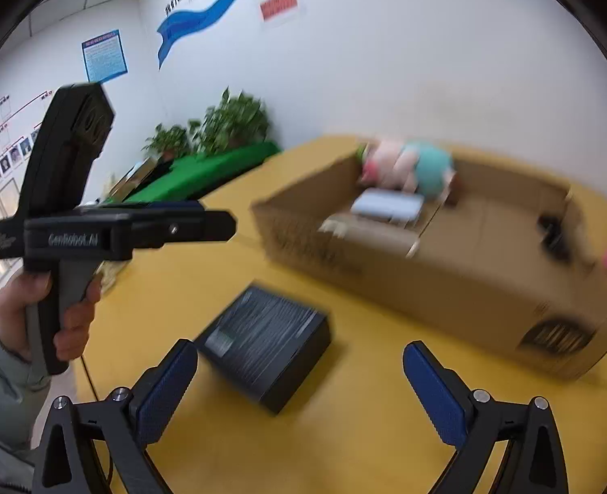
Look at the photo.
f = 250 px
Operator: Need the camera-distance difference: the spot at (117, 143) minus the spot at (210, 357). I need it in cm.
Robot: 139.7
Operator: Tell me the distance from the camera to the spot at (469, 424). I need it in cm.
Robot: 4.9
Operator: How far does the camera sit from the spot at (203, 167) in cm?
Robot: 115.4
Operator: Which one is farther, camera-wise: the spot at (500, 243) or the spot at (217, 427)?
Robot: spot at (500, 243)
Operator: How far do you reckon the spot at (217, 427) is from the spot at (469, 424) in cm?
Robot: 21.4
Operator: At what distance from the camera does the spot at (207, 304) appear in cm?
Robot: 31.7
